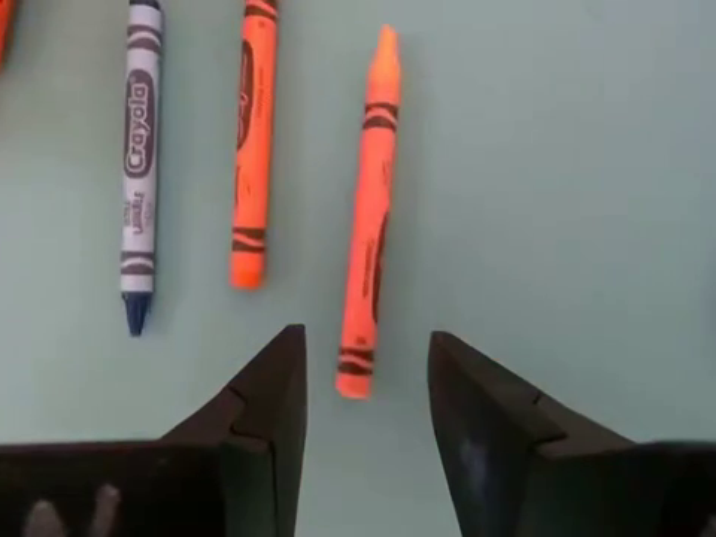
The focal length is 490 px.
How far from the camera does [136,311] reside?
0.126m

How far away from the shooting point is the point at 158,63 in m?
0.129

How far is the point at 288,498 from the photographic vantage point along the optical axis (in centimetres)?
8.2

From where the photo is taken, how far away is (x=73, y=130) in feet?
0.438

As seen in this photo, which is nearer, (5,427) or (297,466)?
(297,466)

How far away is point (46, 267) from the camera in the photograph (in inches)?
5.23

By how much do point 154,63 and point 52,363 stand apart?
0.090 meters

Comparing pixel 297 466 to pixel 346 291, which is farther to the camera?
pixel 346 291

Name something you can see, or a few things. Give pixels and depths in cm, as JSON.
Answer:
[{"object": "orange crayon", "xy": [366, 224], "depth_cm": 12.2}, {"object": "blue crayon", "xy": [139, 157], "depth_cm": 12.7}]

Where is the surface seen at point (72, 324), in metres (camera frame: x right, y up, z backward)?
(-0.082, -0.016, -0.132)

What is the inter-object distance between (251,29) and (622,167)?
0.326 ft

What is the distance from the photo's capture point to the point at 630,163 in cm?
12.2

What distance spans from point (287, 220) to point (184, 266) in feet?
0.104

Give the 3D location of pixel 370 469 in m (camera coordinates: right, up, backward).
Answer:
(0.003, -0.052, -0.124)

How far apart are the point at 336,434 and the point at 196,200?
0.074 m

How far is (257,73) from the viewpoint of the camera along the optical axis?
124mm

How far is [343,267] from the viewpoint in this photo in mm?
127
